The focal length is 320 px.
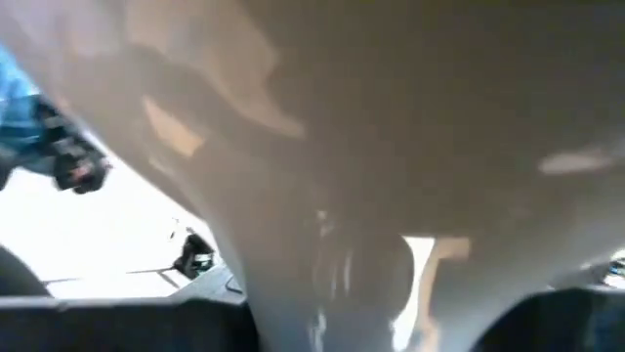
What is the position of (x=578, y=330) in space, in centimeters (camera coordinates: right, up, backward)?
(4.2, -2.4, -4.9)

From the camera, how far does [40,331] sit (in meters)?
0.036

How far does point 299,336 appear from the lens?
0.069 meters

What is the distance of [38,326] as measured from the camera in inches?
1.39

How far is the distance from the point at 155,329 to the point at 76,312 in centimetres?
1.4

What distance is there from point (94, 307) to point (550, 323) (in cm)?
6.9

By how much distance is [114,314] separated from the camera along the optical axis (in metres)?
0.038

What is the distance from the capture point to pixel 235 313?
0.234 feet

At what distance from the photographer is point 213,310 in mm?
64

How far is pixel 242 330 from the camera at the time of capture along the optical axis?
7.4 centimetres

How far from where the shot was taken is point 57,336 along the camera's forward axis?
36 millimetres

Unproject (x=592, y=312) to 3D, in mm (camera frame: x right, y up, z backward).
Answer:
(42, -20, -46)

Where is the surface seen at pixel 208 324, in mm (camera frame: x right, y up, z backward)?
(-20, -30, -62)

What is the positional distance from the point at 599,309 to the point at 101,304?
67 millimetres

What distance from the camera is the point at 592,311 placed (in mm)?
46
